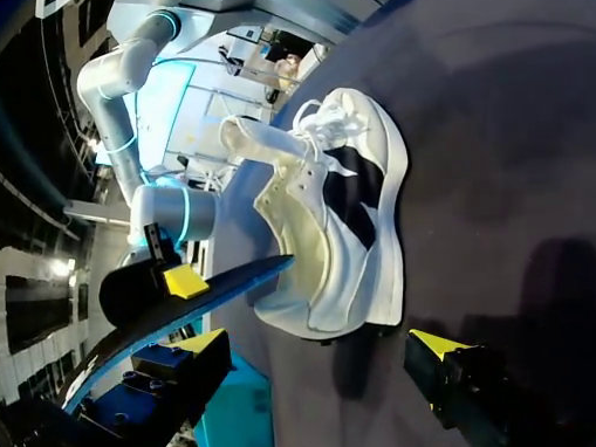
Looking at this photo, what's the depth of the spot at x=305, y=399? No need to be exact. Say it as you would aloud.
Twelve inches.
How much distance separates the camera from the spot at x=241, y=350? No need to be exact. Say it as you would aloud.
Twenty-two inches.
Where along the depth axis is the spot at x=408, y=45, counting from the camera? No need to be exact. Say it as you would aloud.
Ten inches.
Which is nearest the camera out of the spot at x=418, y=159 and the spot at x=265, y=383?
The spot at x=418, y=159.
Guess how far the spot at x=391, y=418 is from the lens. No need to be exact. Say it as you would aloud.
Seven inches.
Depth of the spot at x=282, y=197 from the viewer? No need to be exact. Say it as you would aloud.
Nine inches.
